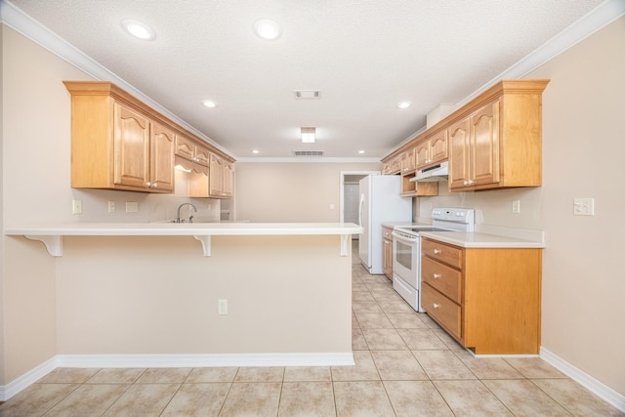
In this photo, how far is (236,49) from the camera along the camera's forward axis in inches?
70.7

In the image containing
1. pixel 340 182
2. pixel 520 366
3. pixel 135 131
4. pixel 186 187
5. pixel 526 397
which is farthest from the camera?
pixel 340 182

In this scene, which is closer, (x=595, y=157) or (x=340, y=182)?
(x=595, y=157)

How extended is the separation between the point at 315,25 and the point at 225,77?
1.02 m

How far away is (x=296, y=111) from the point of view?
2.98 m

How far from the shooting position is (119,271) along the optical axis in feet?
5.88

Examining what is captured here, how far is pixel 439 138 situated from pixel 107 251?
10.8 ft

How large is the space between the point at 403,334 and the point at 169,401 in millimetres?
1871

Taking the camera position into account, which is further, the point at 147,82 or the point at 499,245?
the point at 147,82

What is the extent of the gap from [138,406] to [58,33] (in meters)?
2.48

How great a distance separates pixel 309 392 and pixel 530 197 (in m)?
2.23

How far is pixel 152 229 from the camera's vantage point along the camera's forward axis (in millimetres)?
1492

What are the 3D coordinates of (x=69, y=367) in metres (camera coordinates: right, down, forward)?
(-1.77, 1.16, 1.76)

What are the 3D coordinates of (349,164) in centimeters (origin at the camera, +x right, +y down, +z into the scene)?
(89, -107, 588)

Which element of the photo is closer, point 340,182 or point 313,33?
point 313,33

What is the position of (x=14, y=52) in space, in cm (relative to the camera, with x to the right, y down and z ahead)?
(-185, -97, 150)

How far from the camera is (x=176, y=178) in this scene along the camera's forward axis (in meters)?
3.34

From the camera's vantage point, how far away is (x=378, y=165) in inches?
232

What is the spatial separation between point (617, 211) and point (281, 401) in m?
2.29

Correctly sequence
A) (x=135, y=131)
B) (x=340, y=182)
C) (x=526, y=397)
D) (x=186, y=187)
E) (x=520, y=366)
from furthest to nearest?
1. (x=340, y=182)
2. (x=186, y=187)
3. (x=135, y=131)
4. (x=520, y=366)
5. (x=526, y=397)

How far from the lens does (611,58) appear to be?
4.76ft

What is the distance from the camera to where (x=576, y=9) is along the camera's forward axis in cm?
145

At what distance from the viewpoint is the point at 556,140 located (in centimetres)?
177
